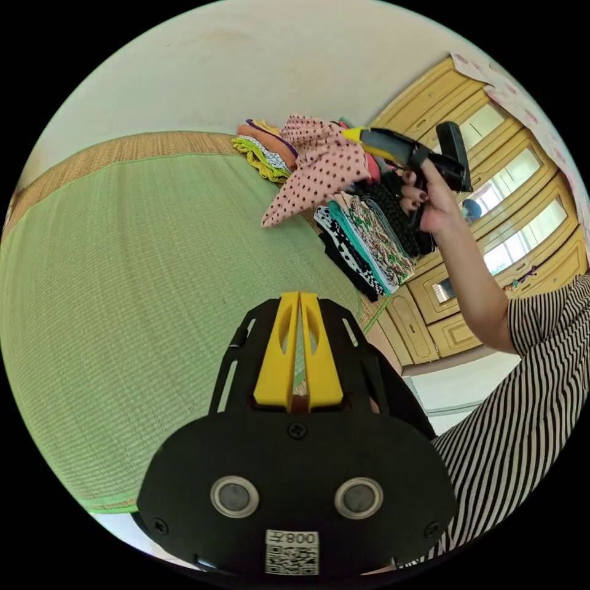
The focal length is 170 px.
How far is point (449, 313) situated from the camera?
102.6 cm

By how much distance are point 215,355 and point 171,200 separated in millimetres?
362

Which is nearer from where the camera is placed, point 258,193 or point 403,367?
point 258,193

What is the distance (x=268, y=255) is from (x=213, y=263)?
128 mm

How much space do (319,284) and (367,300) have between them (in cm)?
18.5

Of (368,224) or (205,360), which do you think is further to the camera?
(368,224)

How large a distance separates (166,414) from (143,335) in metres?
0.122

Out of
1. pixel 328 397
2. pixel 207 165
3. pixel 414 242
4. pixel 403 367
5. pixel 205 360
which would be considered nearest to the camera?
pixel 328 397

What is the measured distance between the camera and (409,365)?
152.3 cm

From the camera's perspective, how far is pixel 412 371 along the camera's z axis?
1.436 metres

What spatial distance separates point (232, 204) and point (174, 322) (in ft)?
1.083

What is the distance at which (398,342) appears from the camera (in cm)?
150.8

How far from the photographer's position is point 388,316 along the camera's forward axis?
1.489 metres

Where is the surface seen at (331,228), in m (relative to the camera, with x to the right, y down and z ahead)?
(0.111, -0.237, 0.526)

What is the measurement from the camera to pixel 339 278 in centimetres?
48.9

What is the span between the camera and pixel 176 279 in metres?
0.257

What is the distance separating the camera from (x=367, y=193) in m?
0.760

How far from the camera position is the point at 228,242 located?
34.4 cm

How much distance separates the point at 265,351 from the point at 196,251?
308 mm

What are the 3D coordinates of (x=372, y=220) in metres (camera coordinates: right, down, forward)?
(0.308, -0.331, 0.622)

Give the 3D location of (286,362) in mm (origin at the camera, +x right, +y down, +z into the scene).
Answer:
(-5, 28, 77)

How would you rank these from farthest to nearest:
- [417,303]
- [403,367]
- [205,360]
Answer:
[403,367] → [417,303] → [205,360]

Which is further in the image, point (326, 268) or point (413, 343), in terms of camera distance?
point (413, 343)
